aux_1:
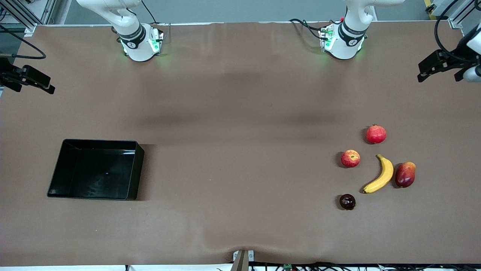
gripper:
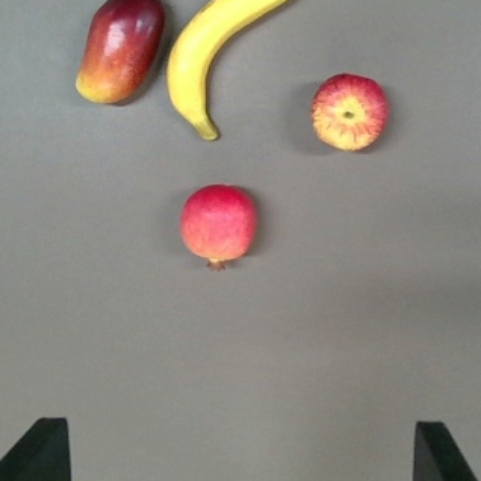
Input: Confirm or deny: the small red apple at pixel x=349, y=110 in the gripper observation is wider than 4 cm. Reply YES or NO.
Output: YES
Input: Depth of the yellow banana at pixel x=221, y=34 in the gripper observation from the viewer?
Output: The depth is 57.4 cm.
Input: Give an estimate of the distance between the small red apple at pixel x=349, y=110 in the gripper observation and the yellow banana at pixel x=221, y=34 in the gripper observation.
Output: About 14.9 cm, straight-line.
